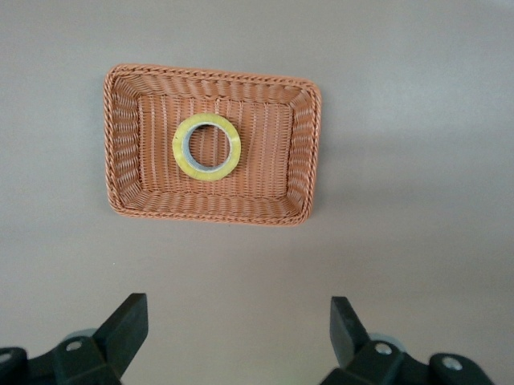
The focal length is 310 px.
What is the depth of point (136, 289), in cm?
61.6
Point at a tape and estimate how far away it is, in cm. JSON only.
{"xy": [198, 172], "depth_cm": 52.9}
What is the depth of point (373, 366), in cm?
9.6
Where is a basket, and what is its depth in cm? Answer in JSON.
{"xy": [274, 111], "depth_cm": 56.1}
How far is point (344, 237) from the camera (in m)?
0.62
